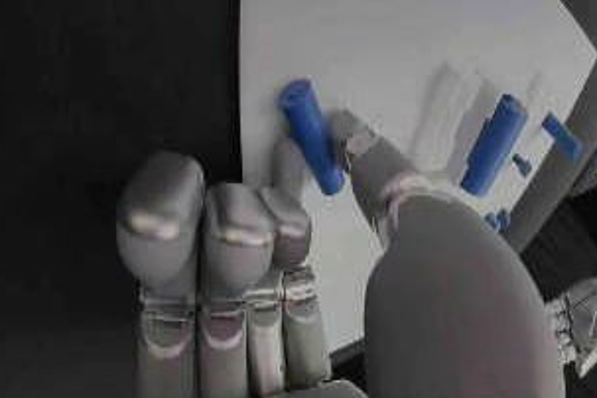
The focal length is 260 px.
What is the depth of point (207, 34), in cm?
8.0
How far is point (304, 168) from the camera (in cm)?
13.6
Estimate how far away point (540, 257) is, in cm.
133.8
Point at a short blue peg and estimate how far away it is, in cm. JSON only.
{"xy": [312, 136], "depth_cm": 11.7}
